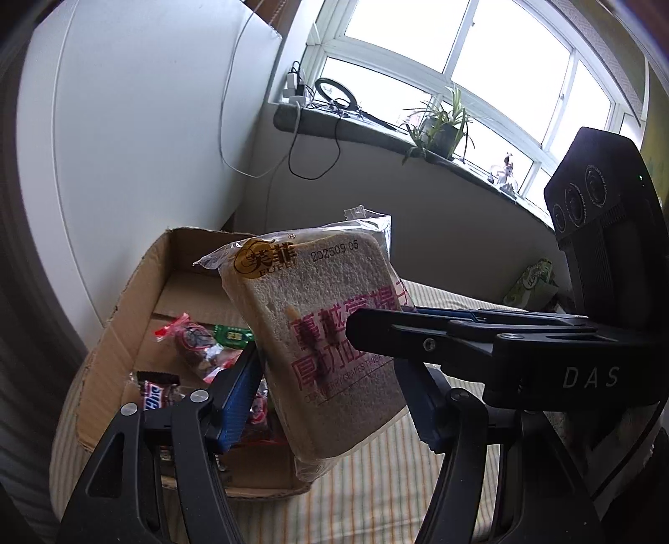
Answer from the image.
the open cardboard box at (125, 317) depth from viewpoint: 17.1cm.
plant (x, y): (441, 121)
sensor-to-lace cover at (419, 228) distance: No lace cover in this image.
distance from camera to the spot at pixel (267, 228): 77.9cm.
